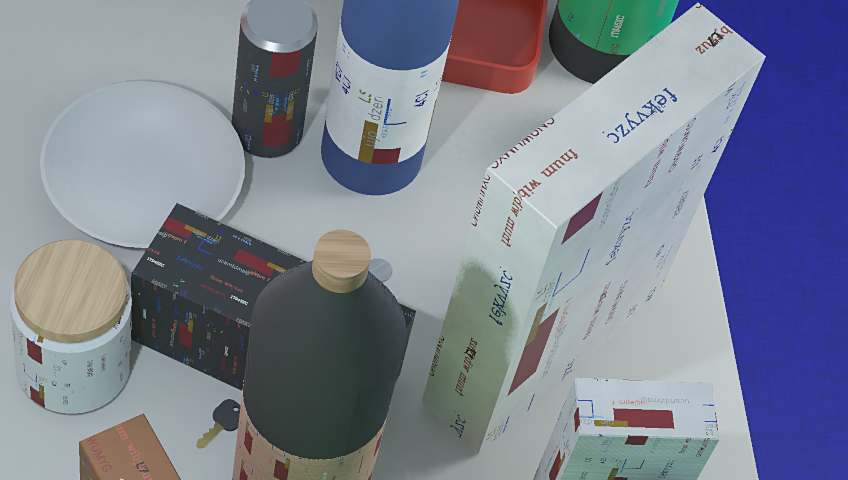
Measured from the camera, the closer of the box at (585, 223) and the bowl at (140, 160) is the box.
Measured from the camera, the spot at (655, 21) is 5 feet away.
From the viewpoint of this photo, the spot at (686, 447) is 4 feet away.
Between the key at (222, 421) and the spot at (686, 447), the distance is 1 foot.
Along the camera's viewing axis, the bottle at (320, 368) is 4 feet out.
